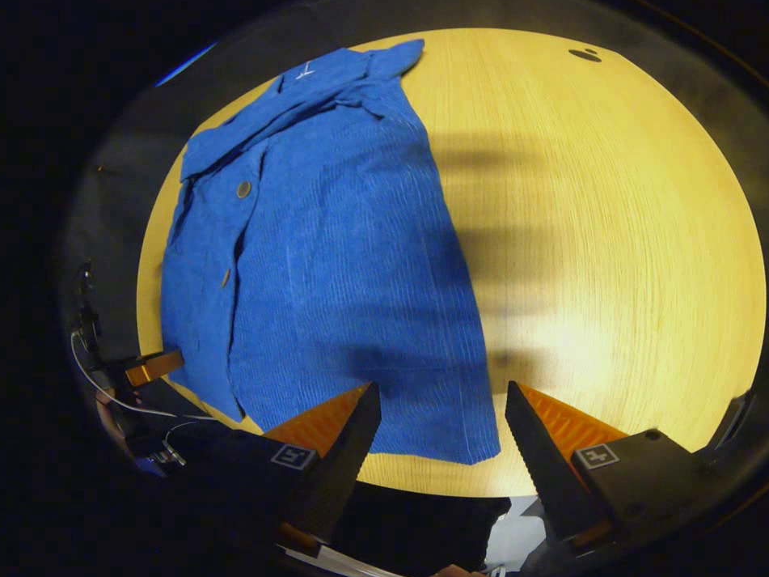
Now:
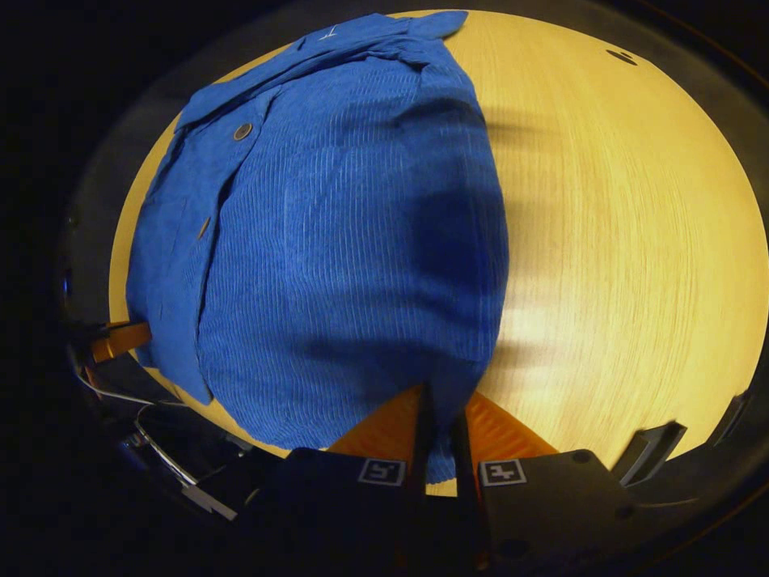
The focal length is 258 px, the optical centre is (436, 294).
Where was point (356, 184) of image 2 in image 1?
[335, 241]
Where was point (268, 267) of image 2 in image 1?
[280, 309]
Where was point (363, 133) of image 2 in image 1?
[337, 193]
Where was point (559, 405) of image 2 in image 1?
hidden
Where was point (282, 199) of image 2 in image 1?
[283, 254]
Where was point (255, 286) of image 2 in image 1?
[272, 324]
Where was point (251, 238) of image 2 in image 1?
[264, 286]
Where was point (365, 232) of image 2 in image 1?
[346, 281]
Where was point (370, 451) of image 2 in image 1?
on the gripper
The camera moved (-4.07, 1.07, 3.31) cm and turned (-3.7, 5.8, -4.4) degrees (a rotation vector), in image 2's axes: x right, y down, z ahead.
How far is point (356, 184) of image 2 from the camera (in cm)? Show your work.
In image 1: (335, 241)
Lens distortion: too large to triangulate
Estimated depth ~ 13.2 cm
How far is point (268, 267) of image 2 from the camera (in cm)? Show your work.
In image 1: (280, 309)
Lens distortion: too large to triangulate
Estimated depth ~ 13.9 cm
